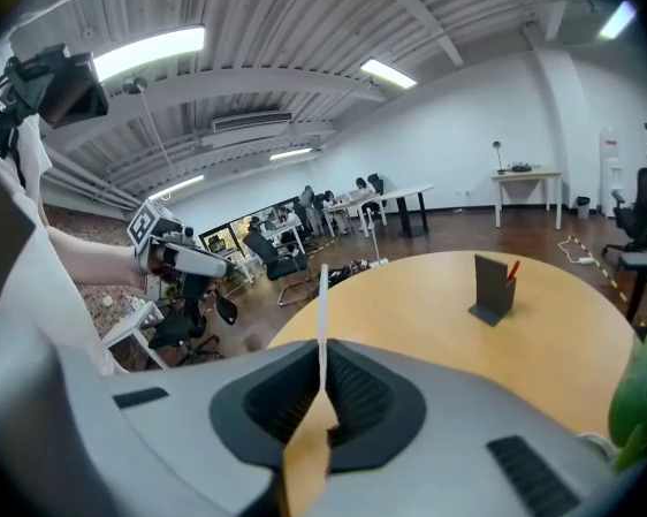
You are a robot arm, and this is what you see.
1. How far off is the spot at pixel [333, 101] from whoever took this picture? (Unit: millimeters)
2935 mm
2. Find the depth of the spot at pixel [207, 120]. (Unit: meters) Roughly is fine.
2.00 m
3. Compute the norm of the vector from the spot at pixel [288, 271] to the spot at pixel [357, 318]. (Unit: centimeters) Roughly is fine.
161 cm
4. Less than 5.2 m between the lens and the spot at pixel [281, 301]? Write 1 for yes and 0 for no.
1
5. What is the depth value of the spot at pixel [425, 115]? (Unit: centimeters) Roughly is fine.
245 cm
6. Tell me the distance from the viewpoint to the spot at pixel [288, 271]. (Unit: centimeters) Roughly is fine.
204 cm
